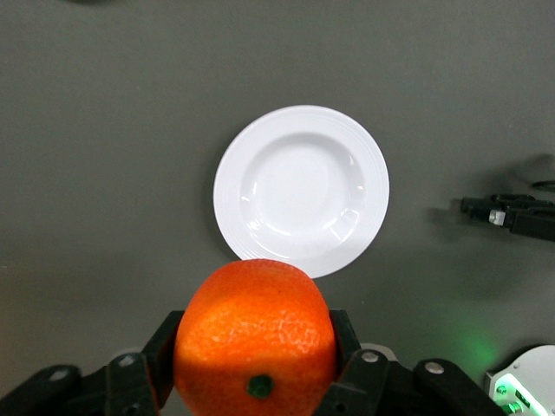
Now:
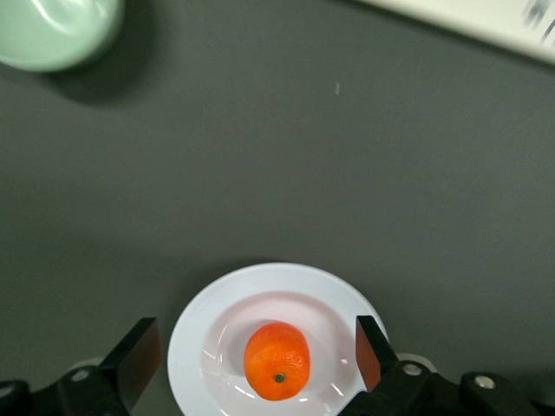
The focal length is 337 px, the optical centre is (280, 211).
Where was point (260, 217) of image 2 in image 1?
[260, 81]
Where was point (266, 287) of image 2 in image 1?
[279, 132]
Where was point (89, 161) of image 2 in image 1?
[102, 59]
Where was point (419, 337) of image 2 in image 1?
[405, 158]
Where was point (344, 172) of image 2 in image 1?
[320, 27]
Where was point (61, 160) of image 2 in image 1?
[77, 63]
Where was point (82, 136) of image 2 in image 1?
[91, 36]
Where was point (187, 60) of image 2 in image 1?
out of view
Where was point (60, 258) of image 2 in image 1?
[98, 155]
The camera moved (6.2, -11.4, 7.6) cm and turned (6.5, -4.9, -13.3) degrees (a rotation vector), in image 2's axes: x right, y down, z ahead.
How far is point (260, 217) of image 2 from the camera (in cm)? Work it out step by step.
Same point in image 1: (260, 81)
Lens distortion: small
Corrected for the turn = (260, 81) rotated by (-6.5, 4.9, 13.3) degrees = (314, 125)
Disparity in y = 125 - 217 = -92 px
Pixels from centre = 125 - 211 = -86 px
Depth = (focal length · move down - pixels from centre · move ahead) / disparity = (337 · (-11.4) - (-86) · 7.6) / (-92) = (-3841.8 - (-653.6)) / (-92) = -3188.2 / (-92) = 34.7 cm
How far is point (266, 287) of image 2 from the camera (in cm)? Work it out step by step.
Same point in image 1: (279, 132)
Lens distortion: small
Corrected for the turn = (279, 132) rotated by (-6.5, 4.9, 13.3) degrees = (321, 176)
Disparity in y = 176 - 287 = -111 px
Pixels from centre = 176 - 211 = -35 px
Depth = (focal length · move down - pixels from centre · move ahead) / disparity = (337 · (-11.4) - (-35) · 7.6) / (-111) = (-3841.8 - (-266)) / (-111) = -3575.8 / (-111) = 32.2 cm
